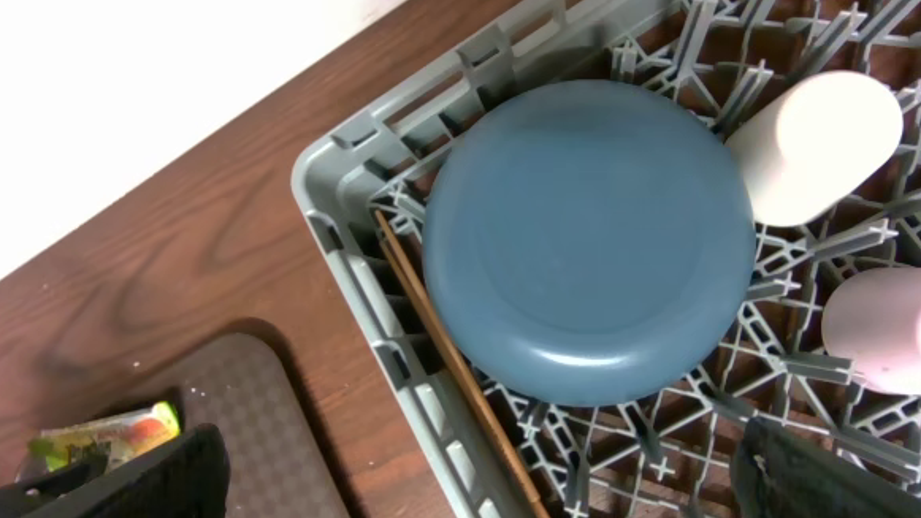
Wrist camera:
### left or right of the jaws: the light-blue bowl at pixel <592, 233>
Right for the light-blue bowl at pixel <592, 233>.

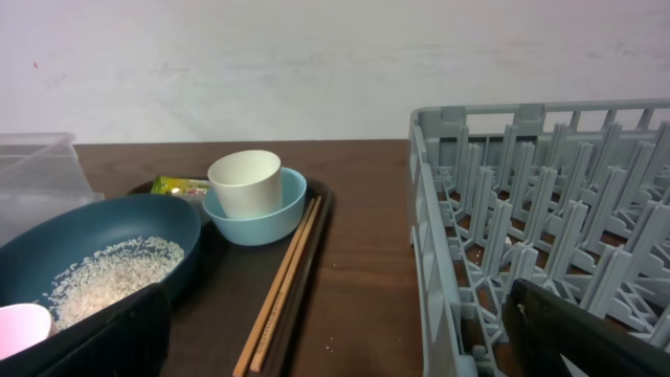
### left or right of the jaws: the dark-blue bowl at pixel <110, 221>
Left for the dark-blue bowl at pixel <110, 221>.

